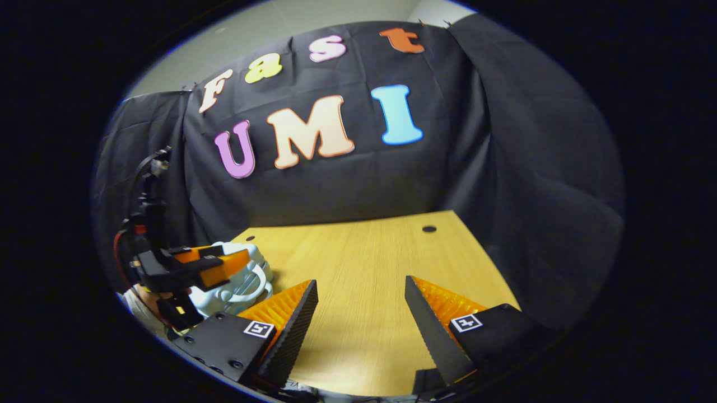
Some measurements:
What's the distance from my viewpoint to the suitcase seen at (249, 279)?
Looks like 36.5 centimeters.

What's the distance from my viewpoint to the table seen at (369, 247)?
Looks like 63.4 centimeters.

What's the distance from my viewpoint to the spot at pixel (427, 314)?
Looks like 8.6 centimeters.

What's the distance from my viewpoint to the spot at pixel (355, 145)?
Looks like 74.0 centimeters.

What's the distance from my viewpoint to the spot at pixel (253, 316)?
Looks like 7.7 centimeters.

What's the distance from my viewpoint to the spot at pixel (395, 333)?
Looks like 27.7 centimeters.

